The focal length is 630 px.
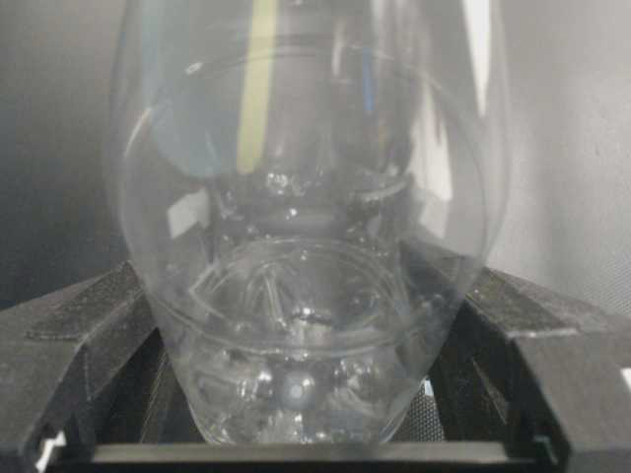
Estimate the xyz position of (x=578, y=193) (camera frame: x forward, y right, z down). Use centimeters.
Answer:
(19.6, 8.6, -1.2)

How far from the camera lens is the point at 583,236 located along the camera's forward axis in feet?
0.630

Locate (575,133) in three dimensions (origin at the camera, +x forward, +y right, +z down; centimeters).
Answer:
(20.2, 8.7, -3.2)

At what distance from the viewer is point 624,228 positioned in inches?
7.63

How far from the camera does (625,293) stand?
0.187 meters

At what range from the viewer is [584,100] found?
0.205 metres

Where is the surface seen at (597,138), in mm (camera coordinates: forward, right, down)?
(202, 95, -30)

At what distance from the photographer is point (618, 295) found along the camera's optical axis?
7.36 inches

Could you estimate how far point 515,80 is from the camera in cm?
20.7

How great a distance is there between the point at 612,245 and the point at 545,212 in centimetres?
2.3

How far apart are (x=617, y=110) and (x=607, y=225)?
0.040 m

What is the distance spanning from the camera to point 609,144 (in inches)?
7.93

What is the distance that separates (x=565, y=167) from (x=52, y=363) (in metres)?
0.169

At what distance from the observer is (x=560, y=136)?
0.201m

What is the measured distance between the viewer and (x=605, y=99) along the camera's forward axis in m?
0.205
